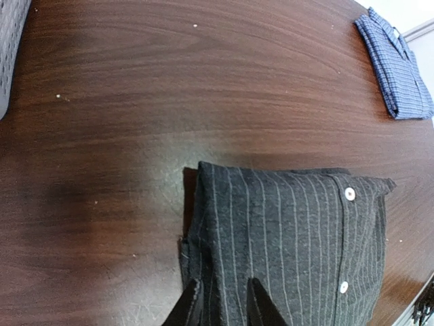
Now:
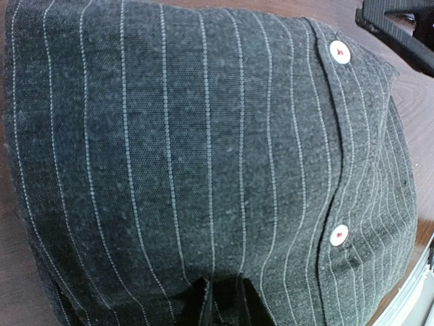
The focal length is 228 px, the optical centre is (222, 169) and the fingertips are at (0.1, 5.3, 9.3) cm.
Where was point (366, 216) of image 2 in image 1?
[355, 277]
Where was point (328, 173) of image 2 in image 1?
[335, 255]
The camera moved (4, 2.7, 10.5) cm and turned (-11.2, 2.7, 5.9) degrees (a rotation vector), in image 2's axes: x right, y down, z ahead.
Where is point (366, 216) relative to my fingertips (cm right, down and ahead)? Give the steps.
In image 1: (355, 277)
Lens distortion: too large to triangulate
Depth by eye ≈ 12.1 cm
Right of the camera ≈ 9.0 cm
Down from the camera ≈ 2.9 cm
Offset = (right, down, depth) − fingertips = (9.0, 2.9, 12.1) − (0.1, 5.3, 9.3) = (8.9, -2.4, 2.8) cm
Between the fingers? no
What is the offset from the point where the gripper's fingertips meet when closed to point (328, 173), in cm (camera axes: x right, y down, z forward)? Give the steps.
In image 1: (335, 255)
Lens distortion: too large to triangulate
Depth by eye ≈ 9.2 cm
Right of the camera ≈ 4.6 cm
Down from the camera ≈ 0.2 cm
Offset = (right, down, depth) − fingertips = (4.6, 0.2, 9.2) − (0.1, 5.3, 9.3) = (4.5, -5.1, -0.1) cm
Between the fingers? no
